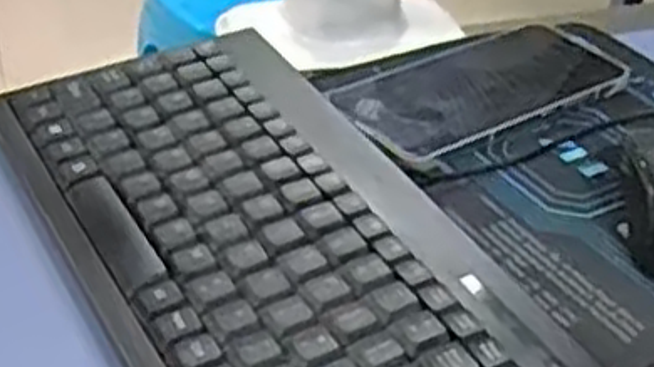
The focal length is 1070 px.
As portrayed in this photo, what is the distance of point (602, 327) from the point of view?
0.43m

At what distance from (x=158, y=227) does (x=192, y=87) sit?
0.11m

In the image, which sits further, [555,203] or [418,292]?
[555,203]

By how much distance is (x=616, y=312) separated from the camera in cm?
43.8

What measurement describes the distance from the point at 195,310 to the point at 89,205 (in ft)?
0.29

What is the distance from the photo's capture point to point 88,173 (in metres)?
0.47

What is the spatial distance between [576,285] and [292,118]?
0.15 metres

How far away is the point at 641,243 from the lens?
467 millimetres

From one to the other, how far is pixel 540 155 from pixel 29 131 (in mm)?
246

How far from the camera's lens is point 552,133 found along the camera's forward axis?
54.2 centimetres

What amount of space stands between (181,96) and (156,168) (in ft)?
0.19

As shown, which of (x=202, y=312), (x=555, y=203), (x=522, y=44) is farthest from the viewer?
(x=522, y=44)

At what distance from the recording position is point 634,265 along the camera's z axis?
18.26 inches

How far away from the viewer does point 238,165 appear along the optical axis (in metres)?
0.47

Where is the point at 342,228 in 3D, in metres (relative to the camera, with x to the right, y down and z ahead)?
(0.006, 0.018, 0.430)

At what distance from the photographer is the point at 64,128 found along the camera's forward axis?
494 mm

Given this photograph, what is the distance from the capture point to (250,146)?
481 mm

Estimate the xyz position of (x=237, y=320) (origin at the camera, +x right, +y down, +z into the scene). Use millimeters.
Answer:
(-33, 51, 391)

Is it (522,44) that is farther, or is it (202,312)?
(522,44)

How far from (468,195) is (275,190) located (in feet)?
0.33

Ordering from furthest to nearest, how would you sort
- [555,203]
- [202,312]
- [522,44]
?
[522,44] → [555,203] → [202,312]

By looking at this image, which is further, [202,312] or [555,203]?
[555,203]

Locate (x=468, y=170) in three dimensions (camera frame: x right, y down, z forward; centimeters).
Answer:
(6.8, -0.6, 51.2)
